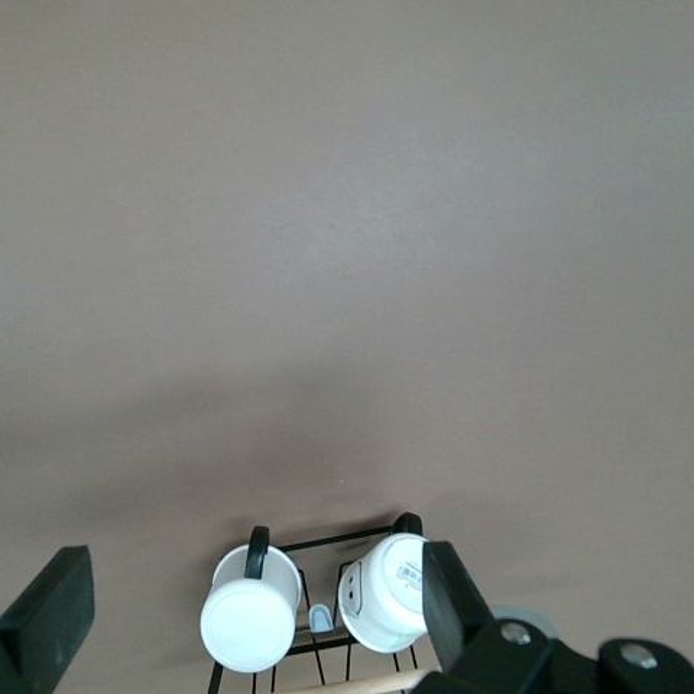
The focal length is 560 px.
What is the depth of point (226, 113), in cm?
59.3
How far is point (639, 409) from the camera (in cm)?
62.2
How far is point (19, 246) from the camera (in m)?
0.61
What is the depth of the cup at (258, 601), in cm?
52.2
